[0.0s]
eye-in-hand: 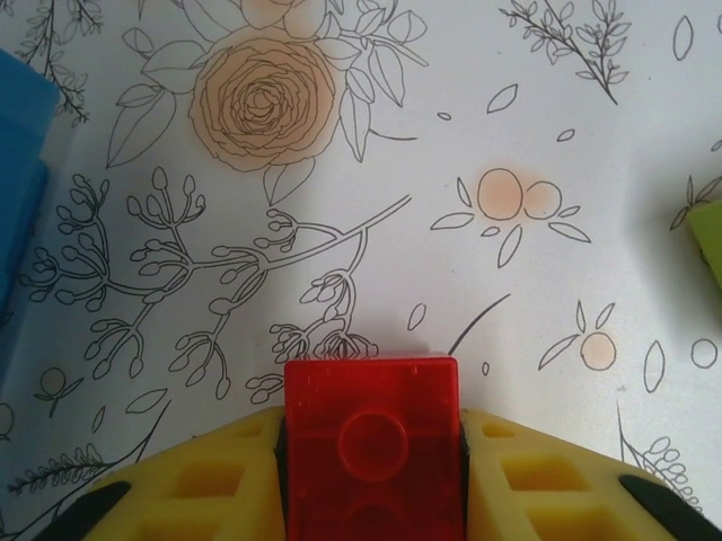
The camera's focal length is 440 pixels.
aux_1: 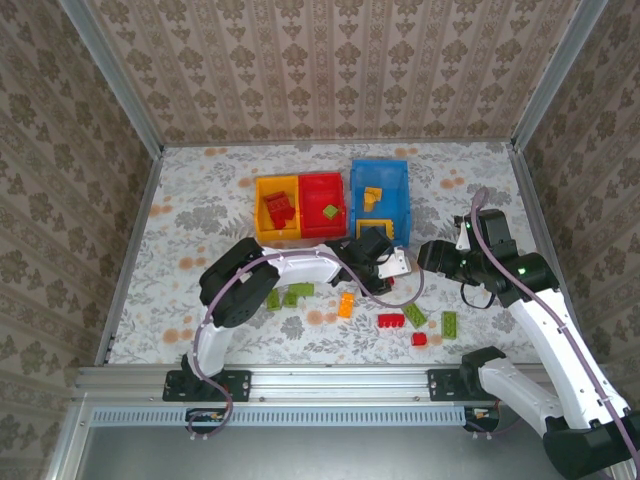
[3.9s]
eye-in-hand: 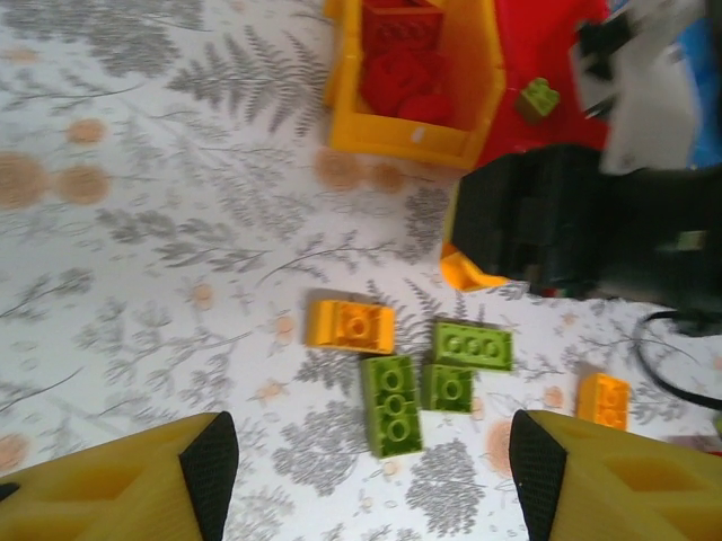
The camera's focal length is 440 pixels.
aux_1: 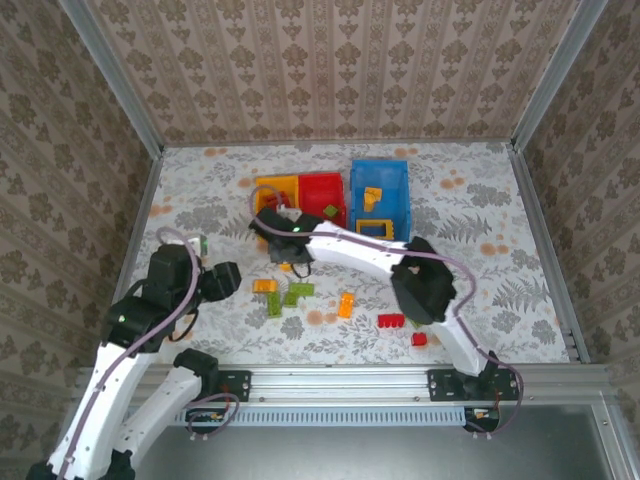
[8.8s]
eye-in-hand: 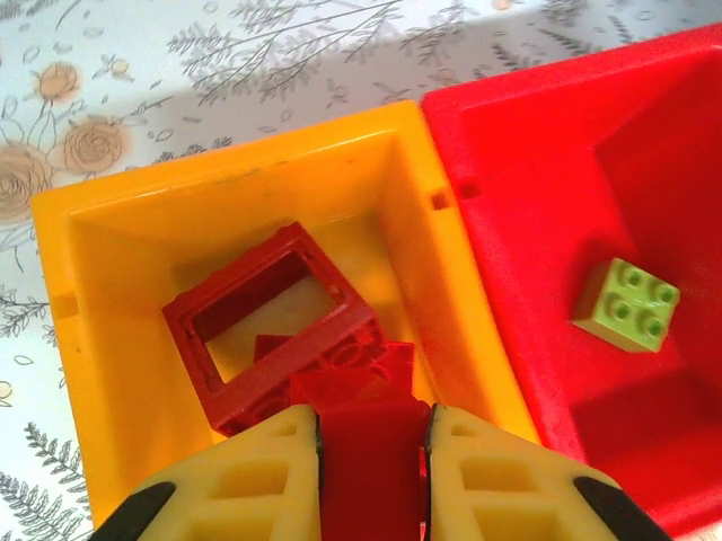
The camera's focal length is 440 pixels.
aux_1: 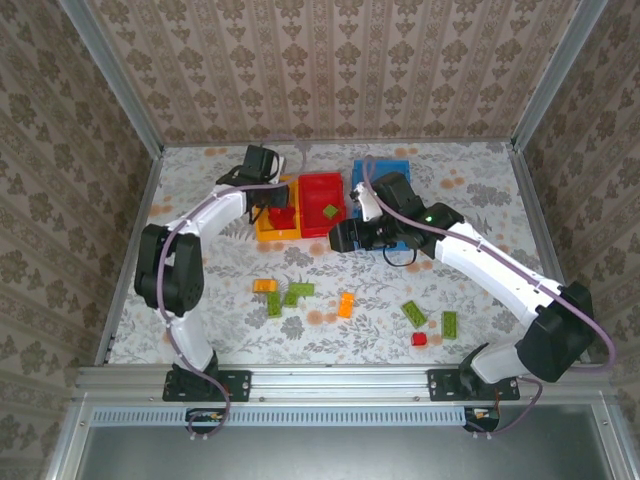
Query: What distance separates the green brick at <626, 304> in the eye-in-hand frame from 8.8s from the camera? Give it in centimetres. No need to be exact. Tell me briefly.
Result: Maybe 19 centimeters.
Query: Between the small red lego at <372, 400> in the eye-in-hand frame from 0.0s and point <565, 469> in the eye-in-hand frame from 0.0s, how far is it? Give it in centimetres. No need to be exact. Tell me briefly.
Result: I'd say 3 centimeters.
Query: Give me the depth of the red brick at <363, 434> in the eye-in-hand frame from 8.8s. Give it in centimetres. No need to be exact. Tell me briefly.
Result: The depth is 8 centimeters.
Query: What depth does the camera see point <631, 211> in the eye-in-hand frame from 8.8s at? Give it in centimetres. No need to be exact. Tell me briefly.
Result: Looks like 21 centimeters.
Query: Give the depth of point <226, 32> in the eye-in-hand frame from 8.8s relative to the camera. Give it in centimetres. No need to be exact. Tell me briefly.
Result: I'd say 23 centimeters.
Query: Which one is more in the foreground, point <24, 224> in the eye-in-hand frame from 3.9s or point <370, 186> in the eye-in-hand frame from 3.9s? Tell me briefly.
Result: Going with point <24, 224> in the eye-in-hand frame from 3.9s.
